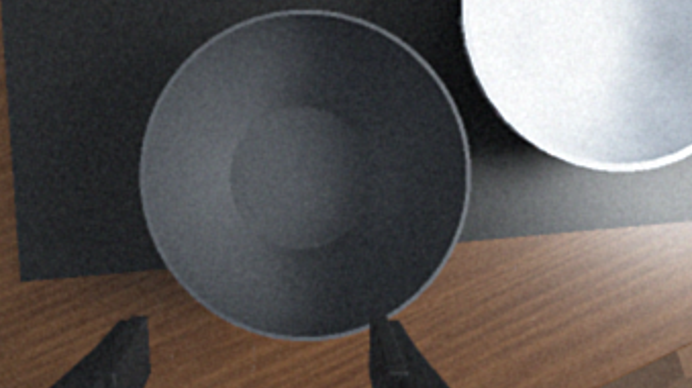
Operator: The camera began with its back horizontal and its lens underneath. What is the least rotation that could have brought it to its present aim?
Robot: 8 deg.
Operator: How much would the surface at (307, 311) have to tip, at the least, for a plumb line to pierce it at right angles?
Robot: 66 deg.
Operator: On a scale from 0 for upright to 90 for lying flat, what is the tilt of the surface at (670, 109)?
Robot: 41 deg.
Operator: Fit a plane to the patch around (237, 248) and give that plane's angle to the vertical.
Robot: 42 deg.
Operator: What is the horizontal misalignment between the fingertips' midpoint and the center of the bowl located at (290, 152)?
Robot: 56 millimeters.
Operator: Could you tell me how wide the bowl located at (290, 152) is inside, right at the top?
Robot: 137 millimeters.
